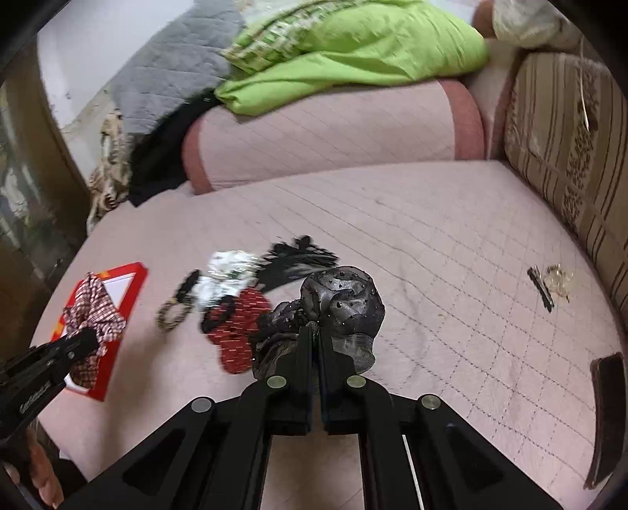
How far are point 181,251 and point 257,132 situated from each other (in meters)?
0.32

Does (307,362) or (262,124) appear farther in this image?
(262,124)

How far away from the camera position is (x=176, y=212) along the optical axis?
21.19 inches

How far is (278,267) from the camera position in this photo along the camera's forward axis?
0.28 meters

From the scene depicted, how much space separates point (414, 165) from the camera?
44.5 centimetres

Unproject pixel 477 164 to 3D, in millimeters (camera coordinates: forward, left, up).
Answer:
(413, -381, 242)

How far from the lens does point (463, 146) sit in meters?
0.42

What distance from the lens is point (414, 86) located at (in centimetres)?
38.8

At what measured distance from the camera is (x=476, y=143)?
1.351 ft

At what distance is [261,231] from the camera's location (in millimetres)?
382

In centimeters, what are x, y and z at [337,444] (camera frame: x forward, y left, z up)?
(16.3, -2.3, -14.5)

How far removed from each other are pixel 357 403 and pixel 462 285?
0.23 metres

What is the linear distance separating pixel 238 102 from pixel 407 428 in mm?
595

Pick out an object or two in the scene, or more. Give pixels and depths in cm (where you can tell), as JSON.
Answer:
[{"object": "black dotted tulle scrunchie", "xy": [342, 306], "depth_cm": 13.5}, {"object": "leopard hair tie", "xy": [173, 316]}]

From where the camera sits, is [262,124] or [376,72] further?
[262,124]

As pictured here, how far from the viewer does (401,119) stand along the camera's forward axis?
41.9 centimetres

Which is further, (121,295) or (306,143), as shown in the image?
(306,143)

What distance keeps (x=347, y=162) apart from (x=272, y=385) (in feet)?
1.71
